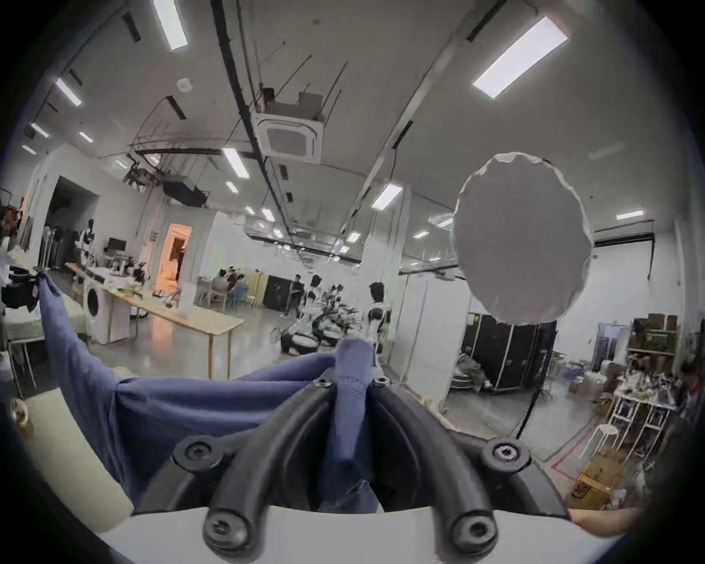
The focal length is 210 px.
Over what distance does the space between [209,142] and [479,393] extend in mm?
9696

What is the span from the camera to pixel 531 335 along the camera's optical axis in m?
3.045

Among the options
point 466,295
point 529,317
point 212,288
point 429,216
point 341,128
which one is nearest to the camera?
point 529,317

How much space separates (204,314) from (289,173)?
20.839 ft

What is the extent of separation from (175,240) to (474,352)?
9629 mm

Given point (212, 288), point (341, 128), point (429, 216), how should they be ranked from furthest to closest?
point (429, 216) > point (212, 288) > point (341, 128)

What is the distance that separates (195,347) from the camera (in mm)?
2585

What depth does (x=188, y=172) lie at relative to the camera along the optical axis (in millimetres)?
5375

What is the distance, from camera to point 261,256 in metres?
7.768

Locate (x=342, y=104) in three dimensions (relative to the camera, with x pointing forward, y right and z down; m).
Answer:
(3.414, -0.214, -3.812)

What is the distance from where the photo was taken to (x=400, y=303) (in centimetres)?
441.0

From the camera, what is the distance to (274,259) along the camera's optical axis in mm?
7868

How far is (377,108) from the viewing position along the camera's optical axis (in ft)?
10.999

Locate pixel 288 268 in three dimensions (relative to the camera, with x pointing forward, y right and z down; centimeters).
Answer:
(795.8, -252.4, -51.7)

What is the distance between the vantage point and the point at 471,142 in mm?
3441

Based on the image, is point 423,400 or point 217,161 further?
point 217,161

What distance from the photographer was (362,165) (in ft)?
18.197

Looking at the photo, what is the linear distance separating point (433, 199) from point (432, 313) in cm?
497.1

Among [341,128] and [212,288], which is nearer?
[341,128]

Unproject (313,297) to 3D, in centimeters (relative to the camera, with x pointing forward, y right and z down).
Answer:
(371.1, -70.4, 27.5)

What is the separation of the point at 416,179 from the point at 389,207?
47.07 inches

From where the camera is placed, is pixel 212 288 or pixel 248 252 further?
pixel 248 252

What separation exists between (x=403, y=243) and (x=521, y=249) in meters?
5.533
